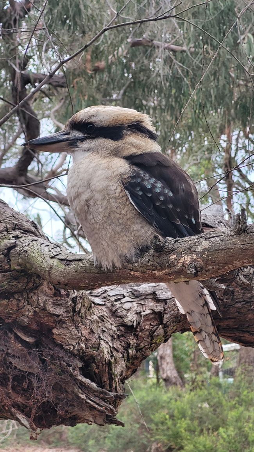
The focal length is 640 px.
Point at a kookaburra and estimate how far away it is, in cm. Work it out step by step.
Location: (132, 199)
Edges: (81, 111), (222, 359)
Span in the image = √((222 − 81)² + (359 − 111)²) = 285 px
True span ≈ 36.0 cm
Distance from the camera = focal length × true span ÷ span in the image = 640 × 36.0 ÷ 285 = 80.8 cm
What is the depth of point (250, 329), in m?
1.017
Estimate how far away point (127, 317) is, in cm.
93.3
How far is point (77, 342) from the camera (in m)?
0.852
